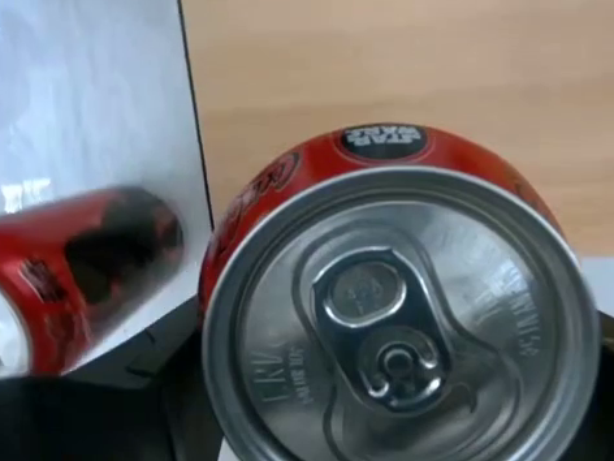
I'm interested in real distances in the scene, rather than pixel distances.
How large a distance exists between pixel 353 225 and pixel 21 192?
0.266 meters

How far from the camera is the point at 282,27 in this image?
0.181 metres

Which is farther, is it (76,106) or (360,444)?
(76,106)

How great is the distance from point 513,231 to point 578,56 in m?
0.156

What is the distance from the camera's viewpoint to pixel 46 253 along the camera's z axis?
153 mm

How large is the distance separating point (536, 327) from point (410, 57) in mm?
145

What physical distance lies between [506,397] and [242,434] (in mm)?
44

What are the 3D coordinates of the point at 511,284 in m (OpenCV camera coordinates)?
(0.032, 0.008, 0.063)

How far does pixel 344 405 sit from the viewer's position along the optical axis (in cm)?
6.9

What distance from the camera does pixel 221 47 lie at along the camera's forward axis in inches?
7.28

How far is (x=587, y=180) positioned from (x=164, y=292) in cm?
23.8

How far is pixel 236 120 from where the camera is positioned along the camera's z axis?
193 millimetres

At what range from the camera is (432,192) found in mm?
61

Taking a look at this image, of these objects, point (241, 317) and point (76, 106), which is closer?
point (241, 317)

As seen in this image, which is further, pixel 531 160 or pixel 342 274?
pixel 531 160

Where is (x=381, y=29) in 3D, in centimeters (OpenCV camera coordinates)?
(3.2, -8.5, 17.7)

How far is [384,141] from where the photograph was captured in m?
0.066

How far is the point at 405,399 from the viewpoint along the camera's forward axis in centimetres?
6.7

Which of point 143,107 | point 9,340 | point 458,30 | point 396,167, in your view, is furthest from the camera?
point 143,107

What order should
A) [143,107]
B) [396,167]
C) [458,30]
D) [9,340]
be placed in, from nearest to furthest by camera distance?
[396,167] → [9,340] → [458,30] → [143,107]

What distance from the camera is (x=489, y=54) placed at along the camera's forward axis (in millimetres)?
174

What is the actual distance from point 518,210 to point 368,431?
43mm

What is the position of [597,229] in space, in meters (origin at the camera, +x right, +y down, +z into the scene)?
(0.134, 0.000, 0.186)
